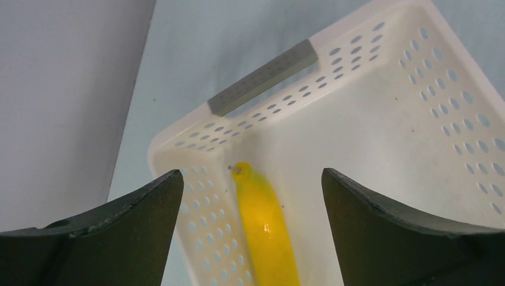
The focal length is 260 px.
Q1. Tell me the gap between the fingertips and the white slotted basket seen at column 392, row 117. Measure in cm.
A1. 14.2 cm

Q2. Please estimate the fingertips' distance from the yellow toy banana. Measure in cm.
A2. 8.3 cm

